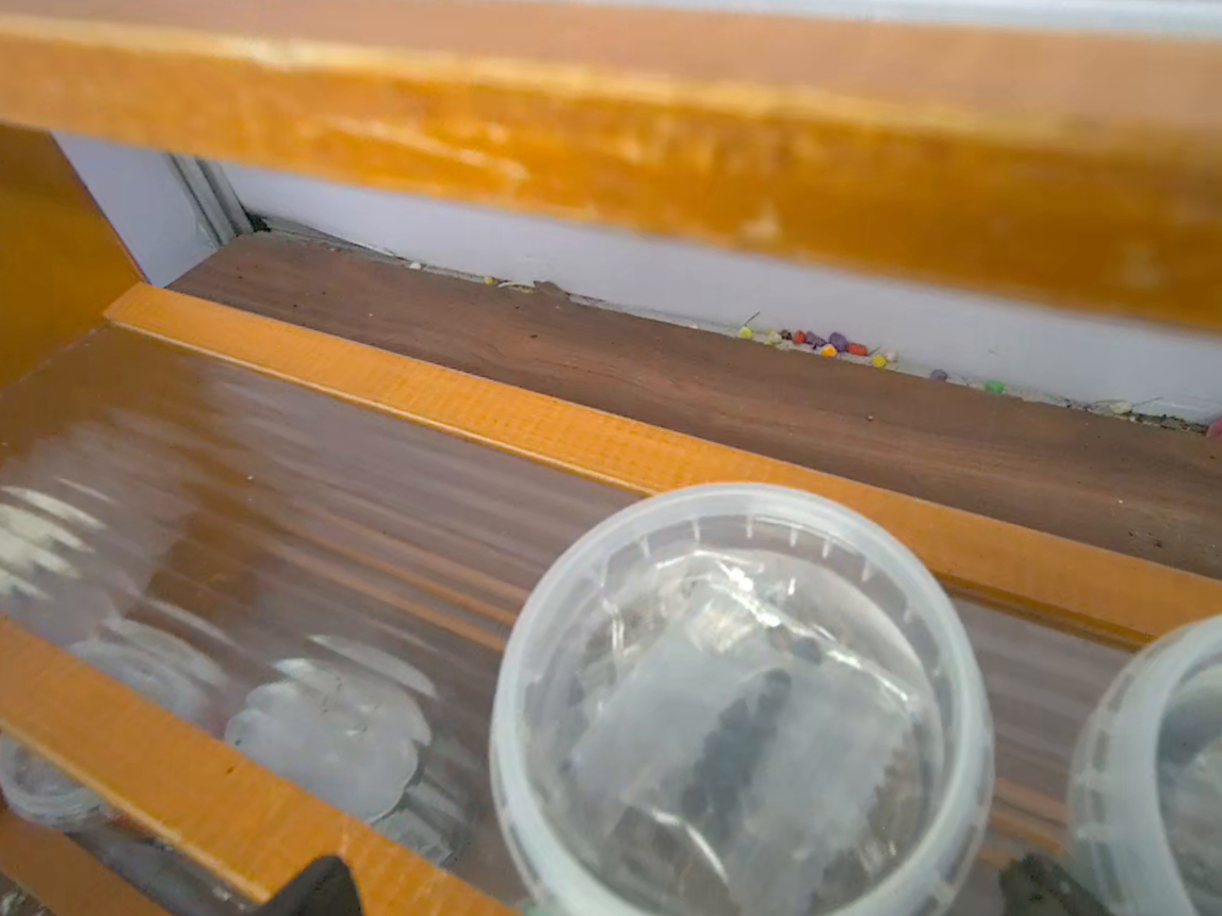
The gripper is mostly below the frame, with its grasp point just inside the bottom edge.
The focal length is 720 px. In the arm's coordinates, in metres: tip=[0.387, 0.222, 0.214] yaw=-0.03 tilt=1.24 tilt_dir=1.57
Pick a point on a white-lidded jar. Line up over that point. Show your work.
White-lidded jar: at (743, 733)
Where the gripper would land: (675, 906)
Error right in the image ≈ 0.010 m
Error up in the image ≈ 0.017 m
Image right, in the arm's axes = (cos(yaw), sin(yaw)) = (cos(-0.03), sin(-0.03)) = (1.000, -0.030)
Image up, in the arm's axes = (-sin(yaw), cos(yaw)) = (0.030, 1.000)
Move = error right · image right + error up · image up = 0.010 · (1.000, -0.030) + 0.017 · (0.030, 1.000) = (0.011, 0.017) m
Goal = tip + move = (0.387, 0.222) + (0.011, 0.017) = (0.398, 0.239) m
Distance to move = √(0.011² + 0.017²) = 0.02025 m
Lined up to begin with (within 0.02 m)? 0.02025 ≥ 0.02, so no
